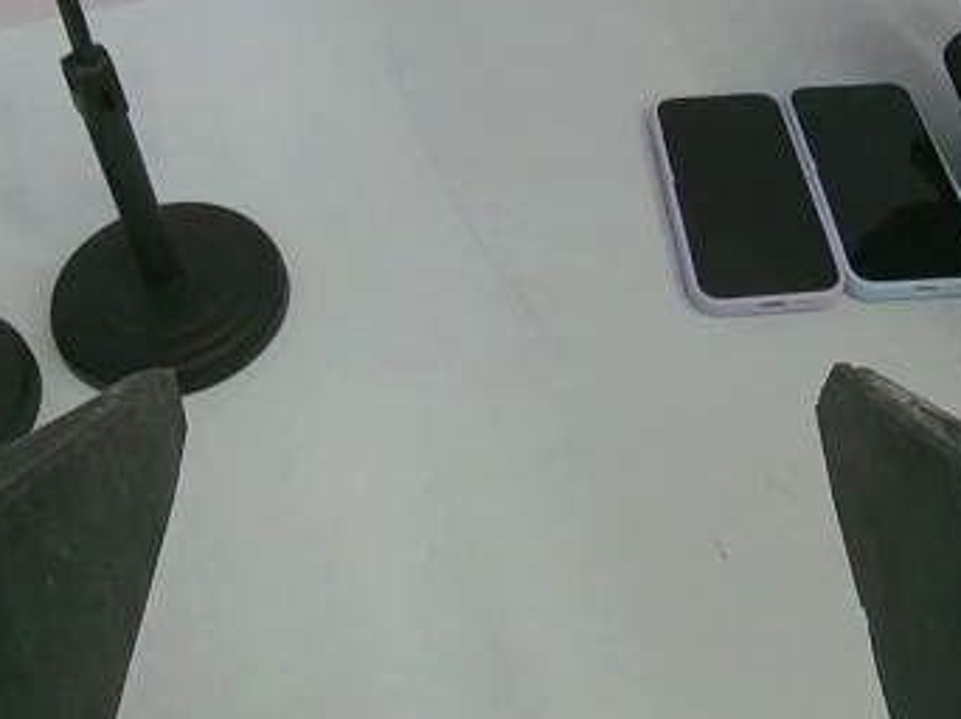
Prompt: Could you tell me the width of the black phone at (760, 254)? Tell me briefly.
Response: I'd say 77 millimetres.

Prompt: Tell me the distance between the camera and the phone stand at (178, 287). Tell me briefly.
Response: I'd estimate 518 millimetres.

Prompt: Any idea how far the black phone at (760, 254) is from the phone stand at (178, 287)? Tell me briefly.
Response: Looks like 282 millimetres.

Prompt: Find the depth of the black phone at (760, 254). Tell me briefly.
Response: Roughly 544 millimetres from the viewpoint.

